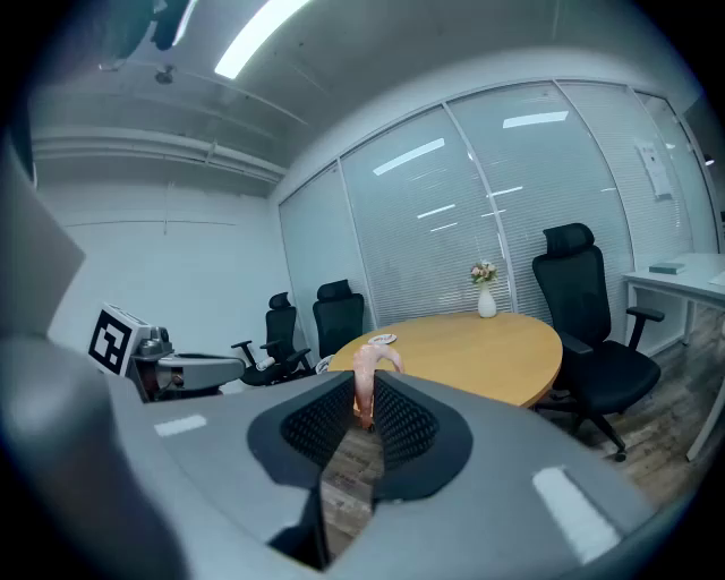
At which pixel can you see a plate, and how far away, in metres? (382,339), 0.90 meters
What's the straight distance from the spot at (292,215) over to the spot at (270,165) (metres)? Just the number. 0.72
